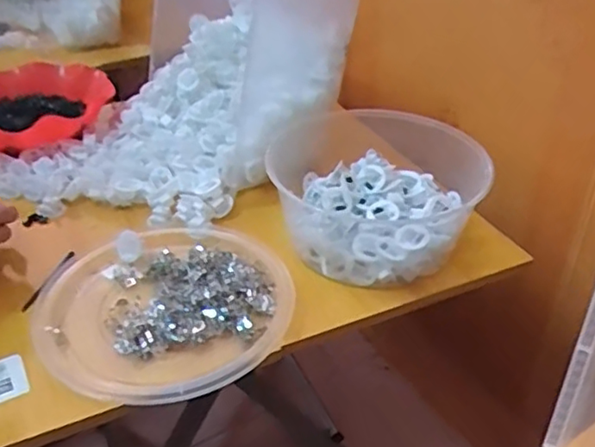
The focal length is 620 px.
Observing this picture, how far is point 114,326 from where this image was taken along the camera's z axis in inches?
22.71

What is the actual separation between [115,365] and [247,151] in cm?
31.1

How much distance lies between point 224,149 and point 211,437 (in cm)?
57.5

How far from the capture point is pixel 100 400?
19.50 inches

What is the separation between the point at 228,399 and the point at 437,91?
66.5 cm

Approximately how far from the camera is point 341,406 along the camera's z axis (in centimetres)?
119.7

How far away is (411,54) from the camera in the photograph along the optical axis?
1.056 metres

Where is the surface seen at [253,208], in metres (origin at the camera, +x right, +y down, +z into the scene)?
(-0.054, -0.019, 0.764)

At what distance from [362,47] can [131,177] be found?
470mm

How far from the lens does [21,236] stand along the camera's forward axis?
717 millimetres

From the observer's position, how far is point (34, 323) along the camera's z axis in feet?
1.902

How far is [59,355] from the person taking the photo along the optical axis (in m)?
0.555

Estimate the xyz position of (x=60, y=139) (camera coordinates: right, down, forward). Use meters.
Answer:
(-0.328, -0.117, 0.857)

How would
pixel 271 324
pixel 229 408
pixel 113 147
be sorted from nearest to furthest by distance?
pixel 271 324 < pixel 113 147 < pixel 229 408

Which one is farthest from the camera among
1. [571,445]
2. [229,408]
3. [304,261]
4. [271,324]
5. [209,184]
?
[229,408]

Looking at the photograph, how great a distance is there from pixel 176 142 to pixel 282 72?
186 mm

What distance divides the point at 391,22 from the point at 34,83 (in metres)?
0.589

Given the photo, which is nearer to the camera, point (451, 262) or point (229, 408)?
point (451, 262)

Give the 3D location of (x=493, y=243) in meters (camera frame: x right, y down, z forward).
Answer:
(0.215, 0.022, 0.677)

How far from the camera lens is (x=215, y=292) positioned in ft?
1.970

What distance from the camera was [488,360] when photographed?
1152mm

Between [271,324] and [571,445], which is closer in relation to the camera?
[571,445]

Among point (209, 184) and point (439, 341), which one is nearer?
point (209, 184)
